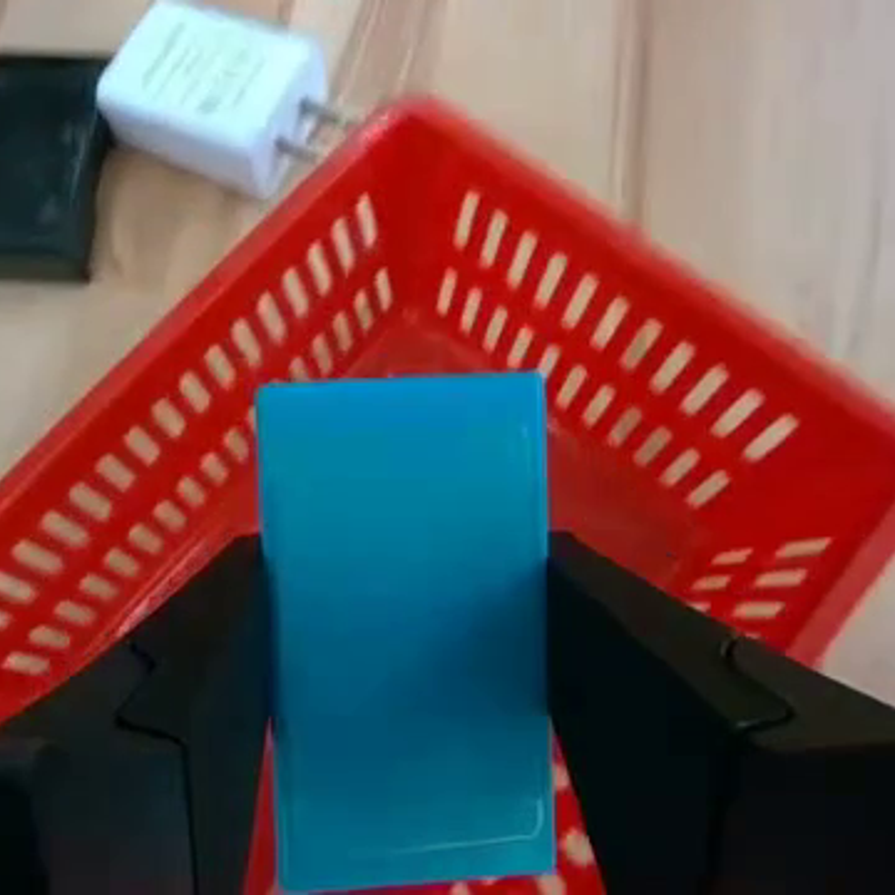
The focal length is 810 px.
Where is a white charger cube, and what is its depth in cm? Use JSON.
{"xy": [215, 90], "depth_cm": 19.9}
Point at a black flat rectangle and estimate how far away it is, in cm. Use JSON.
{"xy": [26, 197], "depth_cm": 20.0}
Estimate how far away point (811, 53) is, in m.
0.21
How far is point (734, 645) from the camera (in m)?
0.07
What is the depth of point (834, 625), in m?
0.12
